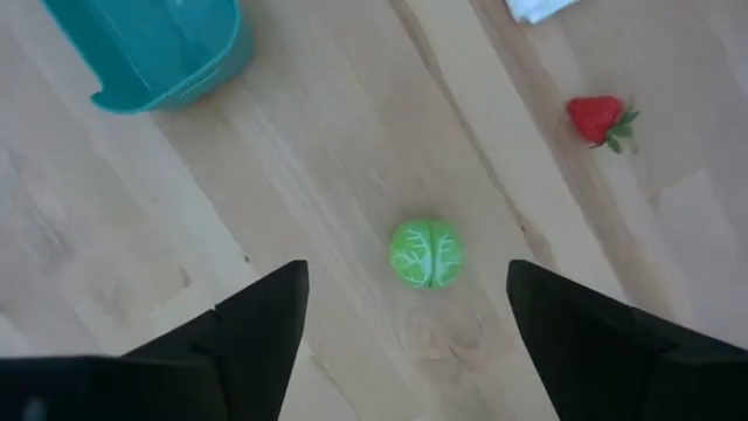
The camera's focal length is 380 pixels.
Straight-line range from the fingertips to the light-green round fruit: 14.1cm.
